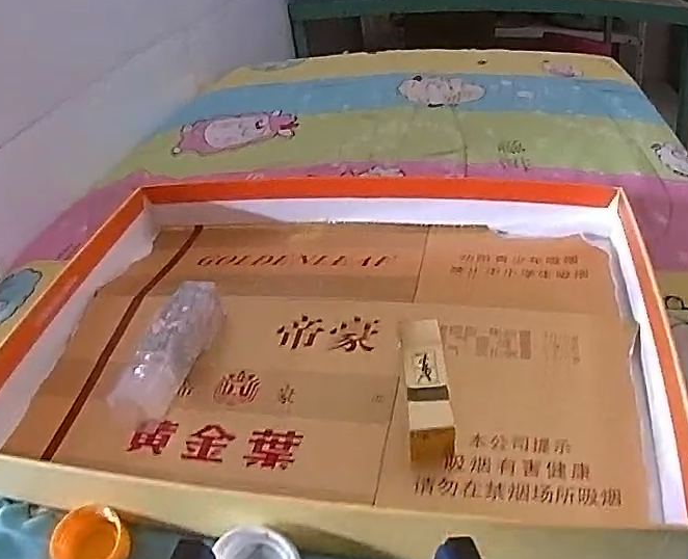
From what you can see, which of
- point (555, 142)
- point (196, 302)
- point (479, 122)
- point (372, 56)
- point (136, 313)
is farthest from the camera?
point (372, 56)

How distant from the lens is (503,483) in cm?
22.1

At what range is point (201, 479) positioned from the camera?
0.781ft

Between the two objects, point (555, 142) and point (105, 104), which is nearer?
point (555, 142)

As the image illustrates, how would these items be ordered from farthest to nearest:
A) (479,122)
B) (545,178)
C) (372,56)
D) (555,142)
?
(372,56), (479,122), (555,142), (545,178)

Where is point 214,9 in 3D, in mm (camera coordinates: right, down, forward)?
(-176, -386, 832)

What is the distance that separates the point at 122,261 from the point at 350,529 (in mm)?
253

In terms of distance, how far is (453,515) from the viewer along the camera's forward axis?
0.579ft

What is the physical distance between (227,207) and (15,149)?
190 millimetres

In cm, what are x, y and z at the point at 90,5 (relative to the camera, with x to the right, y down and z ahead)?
(-23.3, -26.9, 53.3)

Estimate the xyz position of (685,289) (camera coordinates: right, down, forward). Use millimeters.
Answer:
(185, -1, 313)

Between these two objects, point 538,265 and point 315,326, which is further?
point 538,265

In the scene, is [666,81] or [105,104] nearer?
[105,104]

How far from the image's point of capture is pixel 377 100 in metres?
0.609

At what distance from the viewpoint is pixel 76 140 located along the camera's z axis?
1.707ft

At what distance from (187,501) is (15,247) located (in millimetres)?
328

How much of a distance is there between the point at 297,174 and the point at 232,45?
1.727 feet

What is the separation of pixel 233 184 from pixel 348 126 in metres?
0.187

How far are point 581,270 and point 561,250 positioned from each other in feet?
0.077

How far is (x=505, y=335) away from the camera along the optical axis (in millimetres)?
286

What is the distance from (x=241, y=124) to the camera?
1.963ft

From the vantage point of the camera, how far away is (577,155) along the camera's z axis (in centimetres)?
46.5

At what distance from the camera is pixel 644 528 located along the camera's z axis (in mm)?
164
